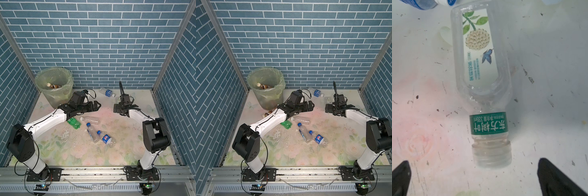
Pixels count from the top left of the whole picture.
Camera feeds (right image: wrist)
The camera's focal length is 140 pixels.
In this image, the depth of the floral-label bottle @ (482, 50) is roughly thirteen centimetres.
Taken left-right from the claw, the floral-label bottle @ (482, 50) is located one centimetre to the right.
In the wrist camera image, pointing straight at the floral-label bottle @ (482, 50) requires the gripper to move up.
